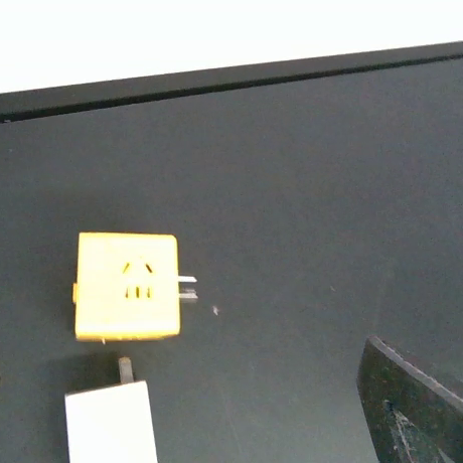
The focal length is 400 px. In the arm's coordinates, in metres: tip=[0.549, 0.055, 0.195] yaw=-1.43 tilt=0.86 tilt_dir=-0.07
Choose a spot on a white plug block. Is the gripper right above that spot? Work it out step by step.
White plug block: pixel (112, 422)
Spot straight below the gripper: (117, 374)
Error right in the picture ≈ -0.002 m
Error up in the picture ≈ -0.026 m
Picture right, in the arm's axes = (cos(yaw), sin(yaw)) = (cos(-1.43), sin(-1.43)) = (0.140, -0.990)
Picture up, in the arm's axes = (-sin(yaw), cos(yaw)) = (0.990, 0.140)
Move = error right × picture right + error up × picture up = -0.002 × (0.140, -0.990) + (-0.026) × (0.990, 0.140) = (-0.026, -0.002) m
Goal = tip + move = (0.549, 0.055) + (-0.026, -0.002) = (0.523, 0.053) m
Length of the move = √((-0.026)² + (-0.002)²) = 0.026 m
Lined up (within 0.02 m)? 0.026 ≥ 0.02, so no
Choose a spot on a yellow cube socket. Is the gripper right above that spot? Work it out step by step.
Yellow cube socket: pixel (127, 286)
Spot straight below the gripper: (117, 374)
Error right in the picture ≈ -0.001 m
Error up in the picture ≈ 0.047 m
Picture right, in the arm's axes = (cos(yaw), sin(yaw)) = (cos(-1.43), sin(-1.43)) = (0.140, -0.990)
Picture up, in the arm's axes = (-sin(yaw), cos(yaw)) = (0.990, 0.140)
Move = error right × picture right + error up × picture up = -0.001 × (0.140, -0.990) + 0.047 × (0.990, 0.140) = (0.046, 0.008) m
Goal = tip + move = (0.549, 0.055) + (0.046, 0.008) = (0.595, 0.063) m
Length of the move = √(0.046² + 0.008²) = 0.047 m
Lined up (within 0.02 m)? 0.047 ≥ 0.02, so no
